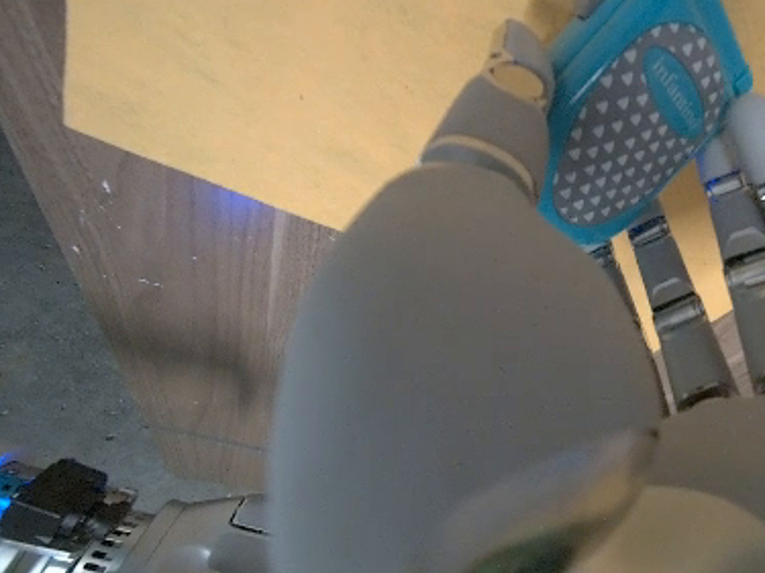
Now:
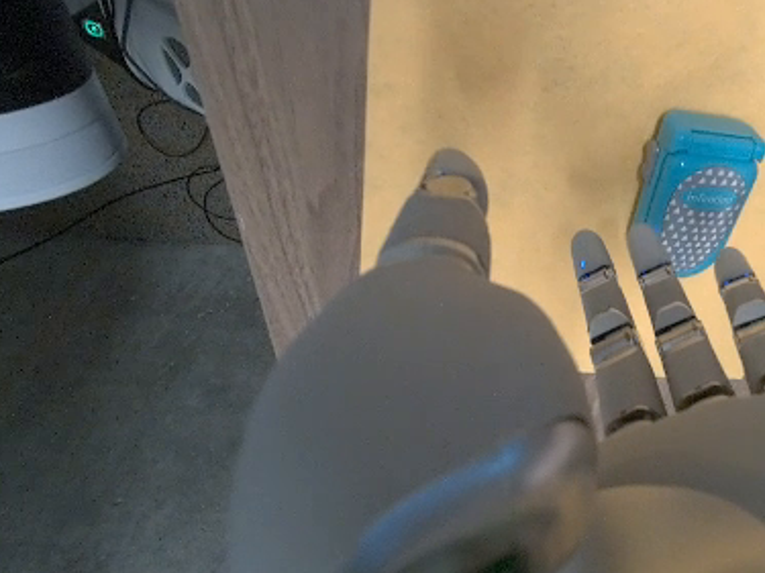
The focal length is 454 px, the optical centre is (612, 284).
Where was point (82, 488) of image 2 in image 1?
out of view
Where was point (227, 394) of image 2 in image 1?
hidden
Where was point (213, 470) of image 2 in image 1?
hidden
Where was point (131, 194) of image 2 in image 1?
out of view
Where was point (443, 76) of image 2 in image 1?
out of view
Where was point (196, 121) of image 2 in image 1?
out of view
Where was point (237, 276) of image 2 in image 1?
hidden
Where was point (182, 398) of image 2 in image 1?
hidden
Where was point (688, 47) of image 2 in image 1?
out of view
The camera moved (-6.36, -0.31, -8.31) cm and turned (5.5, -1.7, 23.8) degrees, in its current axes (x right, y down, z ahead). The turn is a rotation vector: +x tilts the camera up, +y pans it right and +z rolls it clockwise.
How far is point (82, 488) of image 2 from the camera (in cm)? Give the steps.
In image 1: out of view, so can't triangulate
Depth by eye ≈ 79.3 cm
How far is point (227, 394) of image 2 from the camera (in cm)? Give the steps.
In image 1: hidden, so can't triangulate
Depth by eye ≈ 94.2 cm
